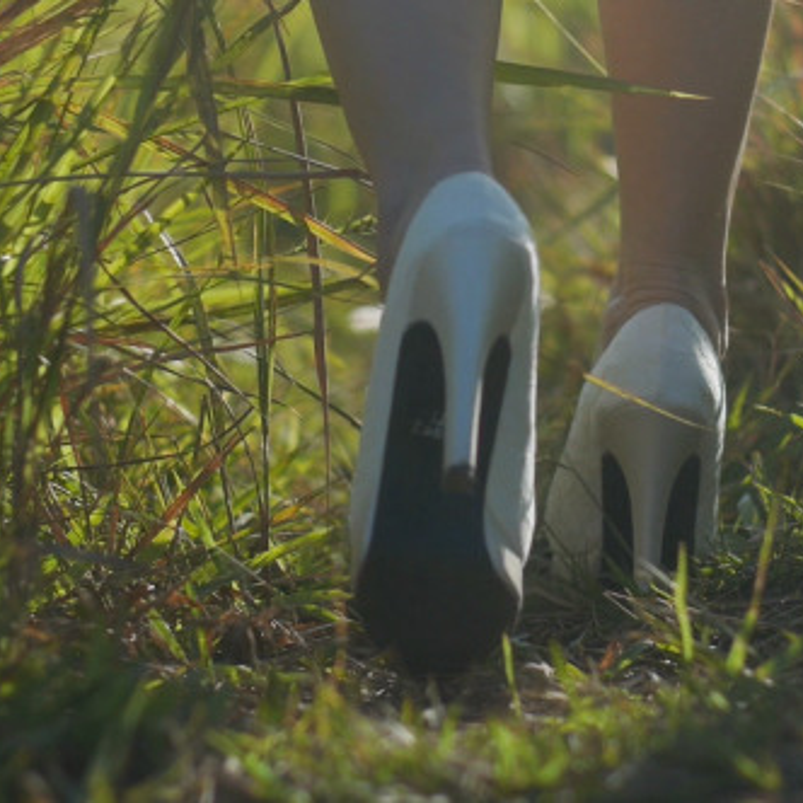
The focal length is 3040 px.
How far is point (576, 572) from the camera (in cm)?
153.4
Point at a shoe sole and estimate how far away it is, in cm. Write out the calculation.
Pixel: (434, 526)
Opposite edges: (434, 332), (434, 673)
Size in pixels = 673 - 332 = 341 px
Physical size ≈ 14.9 cm
Distance = focal length · physical size / size in pixels = 3040 · 14.9 / 341 = 132.8 cm
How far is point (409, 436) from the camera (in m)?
1.350
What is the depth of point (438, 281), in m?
1.344
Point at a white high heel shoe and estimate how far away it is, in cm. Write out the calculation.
Pixel: (448, 434)
Opposite edges: (429, 671), (472, 172)
Size in pixels = √((472 - 429)² + (671 - 172)²) = 501 px
Physical size ≈ 22.1 cm
Distance = focal length · physical size / size in pixels = 3040 · 22.1 / 501 = 134.1 cm
